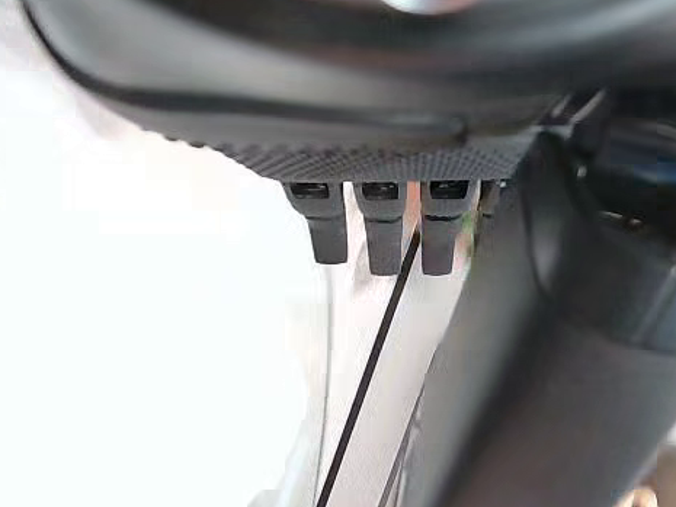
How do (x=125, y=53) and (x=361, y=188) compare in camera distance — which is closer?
(x=125, y=53)

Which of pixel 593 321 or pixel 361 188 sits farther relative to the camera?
pixel 361 188

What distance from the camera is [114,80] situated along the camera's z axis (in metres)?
0.069

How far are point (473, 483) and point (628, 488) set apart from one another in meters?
0.024

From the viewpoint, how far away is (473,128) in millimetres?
64

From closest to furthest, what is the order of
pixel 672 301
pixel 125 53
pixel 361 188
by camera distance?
1. pixel 672 301
2. pixel 125 53
3. pixel 361 188

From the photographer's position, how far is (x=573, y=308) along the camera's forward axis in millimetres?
48

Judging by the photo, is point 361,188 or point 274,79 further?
point 361,188

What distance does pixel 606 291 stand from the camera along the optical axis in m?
0.046

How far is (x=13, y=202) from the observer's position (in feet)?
0.757

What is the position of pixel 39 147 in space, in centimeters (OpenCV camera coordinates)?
(-13.8, -4.8, 23.5)

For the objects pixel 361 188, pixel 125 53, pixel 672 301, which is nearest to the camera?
pixel 672 301

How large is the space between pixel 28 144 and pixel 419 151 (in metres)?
0.220

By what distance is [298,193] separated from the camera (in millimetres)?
139

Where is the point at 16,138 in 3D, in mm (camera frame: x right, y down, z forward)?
(-142, -50, 226)

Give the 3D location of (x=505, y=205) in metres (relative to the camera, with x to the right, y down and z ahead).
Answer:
(0.026, -0.007, 0.067)

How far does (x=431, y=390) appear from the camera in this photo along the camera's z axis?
0.085 meters

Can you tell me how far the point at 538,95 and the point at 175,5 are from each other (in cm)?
4.4

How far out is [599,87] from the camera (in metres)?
0.048

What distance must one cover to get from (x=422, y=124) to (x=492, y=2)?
1.6 cm

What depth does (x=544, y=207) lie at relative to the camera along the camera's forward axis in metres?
0.054

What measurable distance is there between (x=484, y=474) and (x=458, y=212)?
0.102 metres
